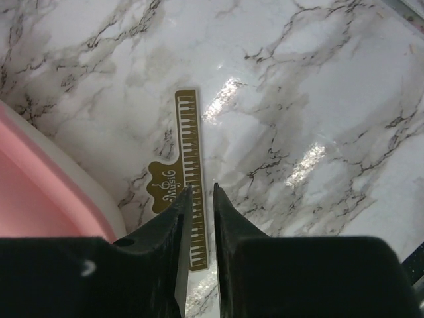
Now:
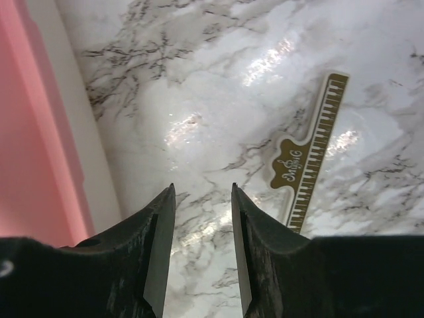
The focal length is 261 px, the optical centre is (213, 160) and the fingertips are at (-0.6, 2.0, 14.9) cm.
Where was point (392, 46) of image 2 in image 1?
[226, 53]
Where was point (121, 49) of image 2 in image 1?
out of view
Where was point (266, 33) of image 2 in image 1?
[115, 71]
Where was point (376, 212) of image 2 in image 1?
[272, 209]
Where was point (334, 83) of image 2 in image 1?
[183, 98]
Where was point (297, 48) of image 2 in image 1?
[146, 77]
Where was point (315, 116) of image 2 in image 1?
[176, 134]
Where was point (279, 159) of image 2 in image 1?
[153, 183]
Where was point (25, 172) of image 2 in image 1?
out of view
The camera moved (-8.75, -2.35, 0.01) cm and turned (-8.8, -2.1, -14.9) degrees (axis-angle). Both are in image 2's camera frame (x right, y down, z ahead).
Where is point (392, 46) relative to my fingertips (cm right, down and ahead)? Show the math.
In image 1: (226, 53)
Lens distortion: small
Without the rotation = (226, 53) rotated by (8.8, 2.1, 14.9) degrees = (272, 12)
Parallax in x = 272 - 392 = -120 px
Pixels from centre = 272 - 213 = 59 px
Depth = (focal length × move right - pixels from centre × move ahead) / parallax = (261 × (-8.75) - 59 × 0.01) / (-120) = (-2283.75 - 0.59) / (-120) = -2284.34 / (-120) = 19.0 cm
Right of the camera ≈ 13.2 cm
Down from the camera ≈ -8.5 cm
From the fingertips = (right, down, depth) - fingertips = (13.2, -8.5, 19.0) - (-0.6, 2.0, 14.9) = (13.8, -10.5, 4.1) cm
Between the fingers? no
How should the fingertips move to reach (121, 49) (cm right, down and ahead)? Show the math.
In image 1: out of view, so can't triangulate
Depth ≈ 22.0 cm
Right of the camera ≈ -7.9 cm
Down from the camera ≈ -9.5 cm
From the fingertips = (right, down, depth) - fingertips = (-7.9, -9.5, 22.0) - (-0.6, 2.0, 14.9) = (-7.3, -11.5, 7.1) cm
Between the fingers? no
